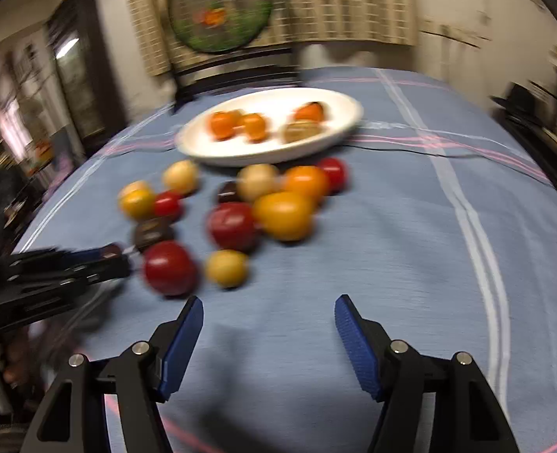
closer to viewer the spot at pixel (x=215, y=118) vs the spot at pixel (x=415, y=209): the spot at pixel (x=415, y=209)
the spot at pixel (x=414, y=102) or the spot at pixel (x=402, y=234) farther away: the spot at pixel (x=414, y=102)
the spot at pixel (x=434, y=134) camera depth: 26.2 cm
